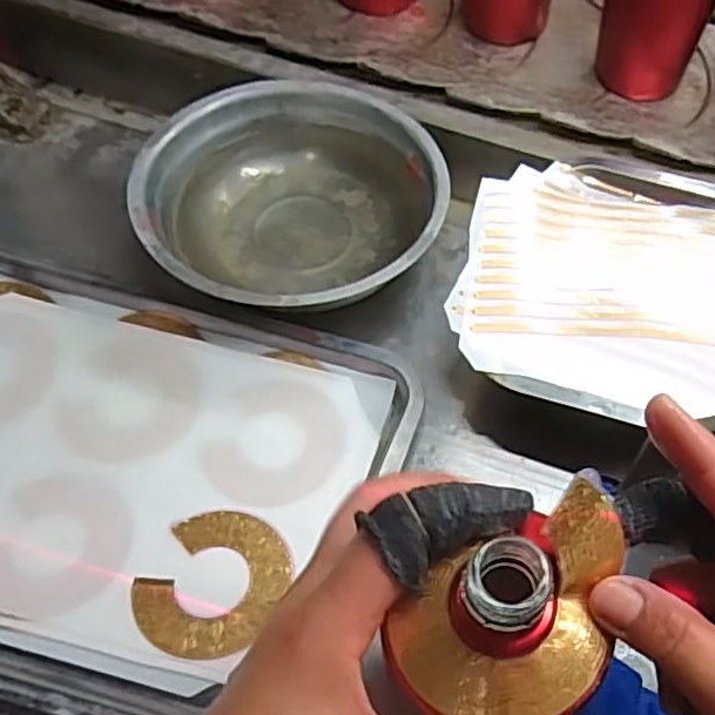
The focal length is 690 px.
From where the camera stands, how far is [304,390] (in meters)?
0.467

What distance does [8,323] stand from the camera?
51.3 centimetres

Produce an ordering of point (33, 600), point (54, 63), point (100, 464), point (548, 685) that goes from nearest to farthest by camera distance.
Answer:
point (548, 685)
point (33, 600)
point (100, 464)
point (54, 63)

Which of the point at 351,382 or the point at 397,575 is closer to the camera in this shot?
the point at 397,575

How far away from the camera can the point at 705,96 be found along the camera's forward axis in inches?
22.62

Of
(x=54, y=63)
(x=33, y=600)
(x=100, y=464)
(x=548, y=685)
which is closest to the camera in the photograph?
(x=548, y=685)

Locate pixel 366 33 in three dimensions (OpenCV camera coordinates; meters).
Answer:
(0.019, -0.262, 0.642)

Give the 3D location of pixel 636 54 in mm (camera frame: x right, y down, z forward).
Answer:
(225, -234, 556)

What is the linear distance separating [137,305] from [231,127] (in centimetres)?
14.8

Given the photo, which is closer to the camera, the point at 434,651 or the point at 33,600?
the point at 434,651

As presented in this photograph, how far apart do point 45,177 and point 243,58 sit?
177 mm

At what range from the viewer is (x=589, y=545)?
0.672 feet

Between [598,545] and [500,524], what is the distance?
32 millimetres

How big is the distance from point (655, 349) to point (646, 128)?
0.230 metres

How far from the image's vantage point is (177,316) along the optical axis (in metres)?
0.500

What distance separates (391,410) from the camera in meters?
0.450

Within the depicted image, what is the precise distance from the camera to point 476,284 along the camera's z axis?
1.433 ft

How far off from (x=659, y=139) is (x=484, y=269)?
0.719 feet

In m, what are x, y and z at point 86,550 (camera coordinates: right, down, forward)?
(-0.148, 0.114, 0.423)

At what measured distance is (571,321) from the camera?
0.421 m

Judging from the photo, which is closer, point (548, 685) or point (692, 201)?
point (548, 685)

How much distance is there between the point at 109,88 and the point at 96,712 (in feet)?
1.728

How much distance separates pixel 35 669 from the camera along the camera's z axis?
1.232ft
